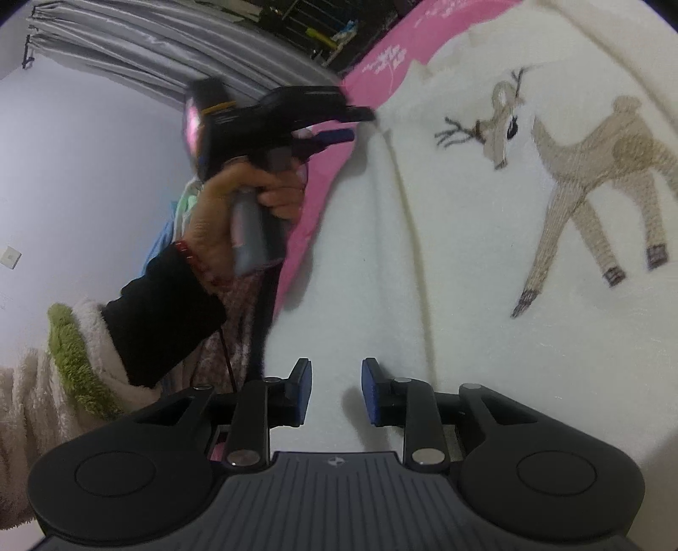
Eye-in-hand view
> Please tell me the depth of pixel [577, 426] as seen from the camera.
67 mm
> Checking: how far is pixel [261, 153] from my camera right now?
219 mm
> What depth does the camera see pixel [129, 142] at?
1184 mm
> What distance is pixel [207, 73] from the camera at?
1217 mm
> As seen in the photo, which lies farther from the camera: pixel [400, 210] or pixel [258, 365]?
Pixel [258, 365]
